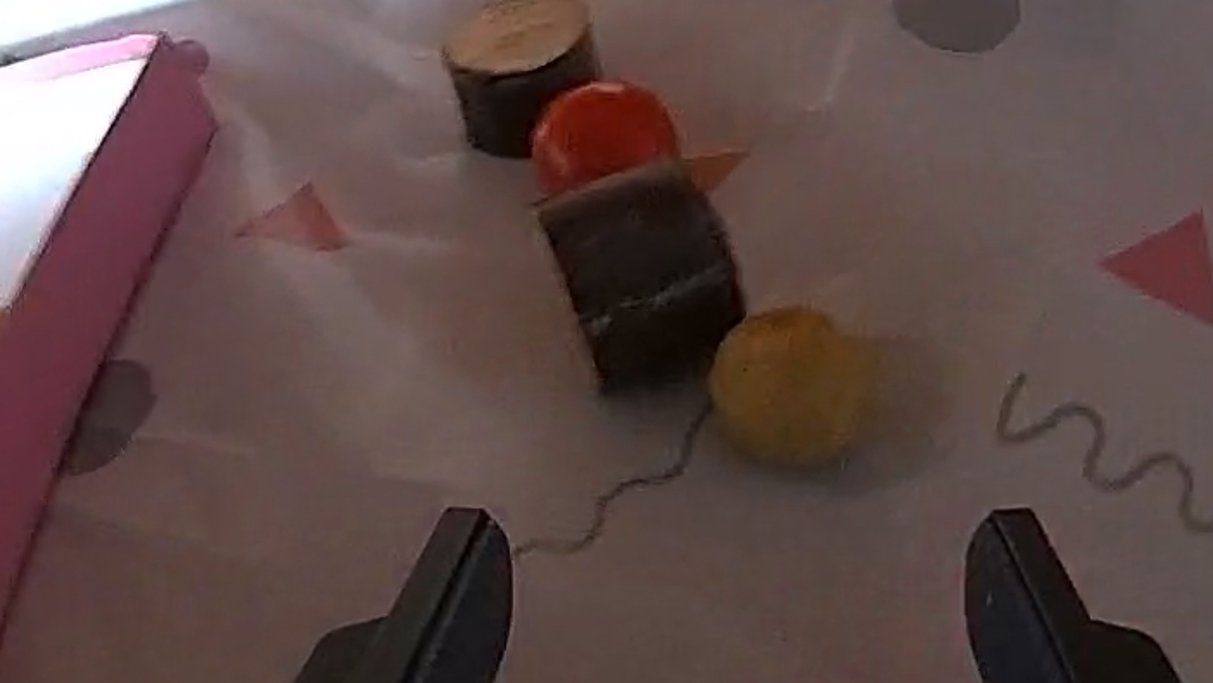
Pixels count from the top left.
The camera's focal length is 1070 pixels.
With x increasing toward the image's left edge, which of the small yellow fruit near <795, 386> or the red tomato near <605, 130> has the larger x? the red tomato
If sunlight bounced off a mirror at the red tomato near <605, 130> and landed on the small yellow fruit near <795, 386>, which way in the frame would the reflected light travel, right or left? right
Cropping away the lower part of the picture bit by bit, which of the small yellow fruit near <795, 386> or the red tomato near <605, 130> is the last to remain? the red tomato
